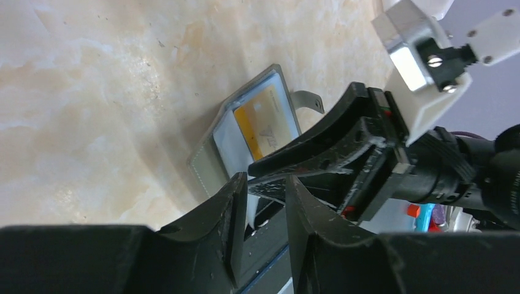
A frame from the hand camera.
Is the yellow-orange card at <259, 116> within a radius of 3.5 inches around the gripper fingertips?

no

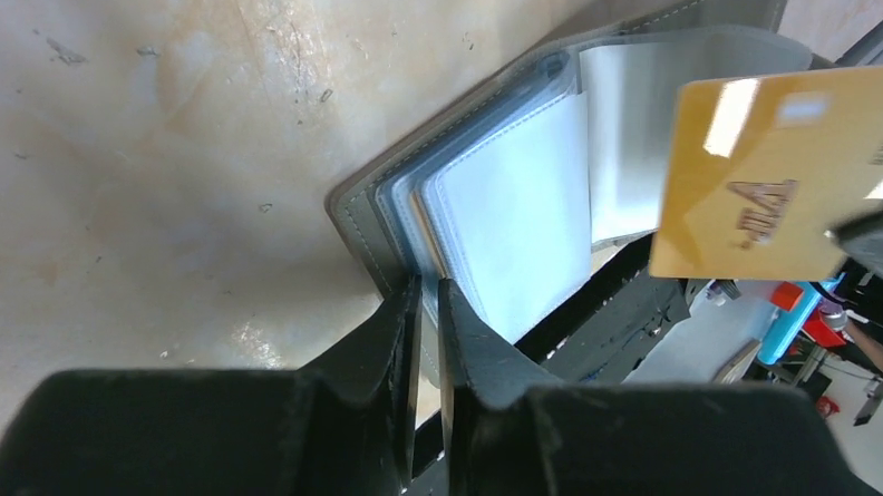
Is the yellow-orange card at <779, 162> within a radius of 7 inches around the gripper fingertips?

yes

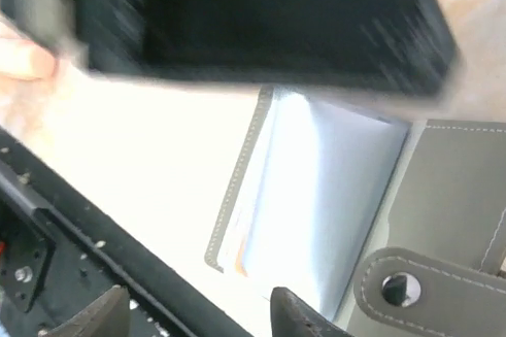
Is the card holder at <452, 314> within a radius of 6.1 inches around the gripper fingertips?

yes

